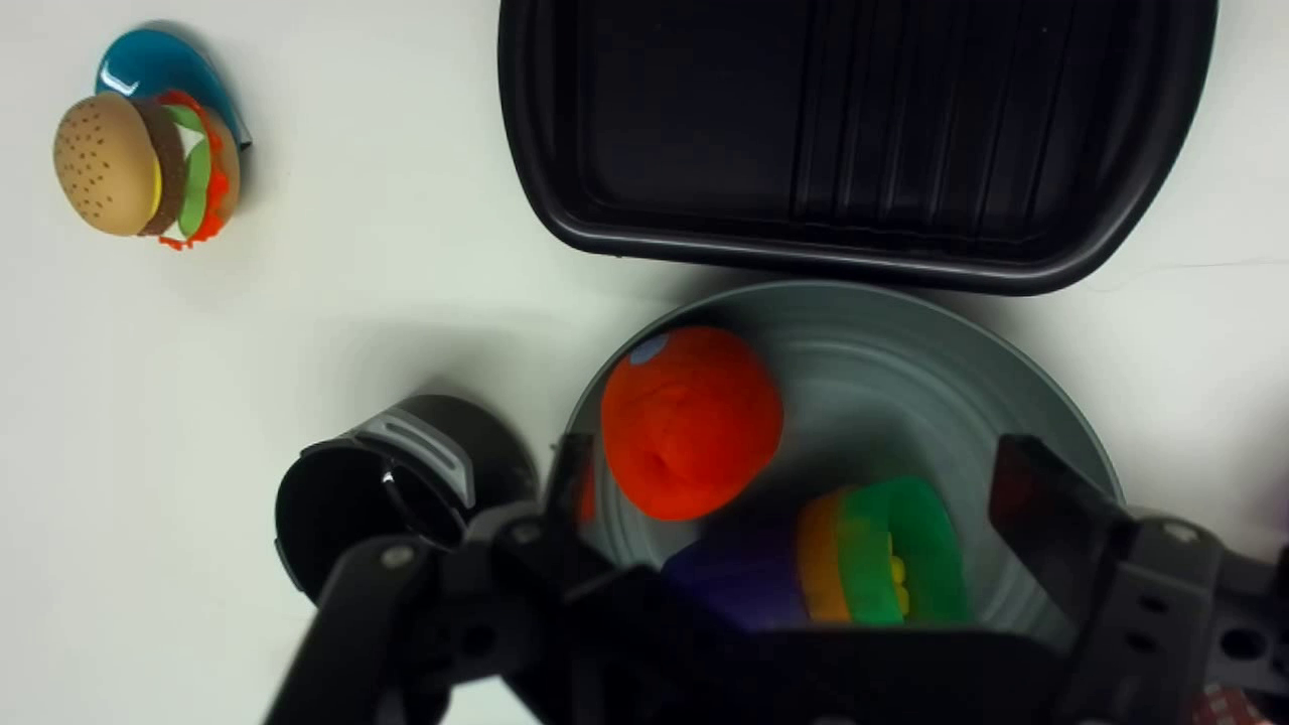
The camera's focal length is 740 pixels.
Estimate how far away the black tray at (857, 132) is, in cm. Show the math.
Real size ≈ 25.0 cm
Edges: (510, 148), (1181, 148)
Apparent size = 1181 − 510 = 671 px
Depth = focal length × real size / apparent size = 740 × 25.0 / 671 = 27.6 cm
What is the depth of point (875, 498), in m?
0.307
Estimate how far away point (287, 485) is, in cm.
36.7
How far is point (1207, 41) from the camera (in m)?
0.238
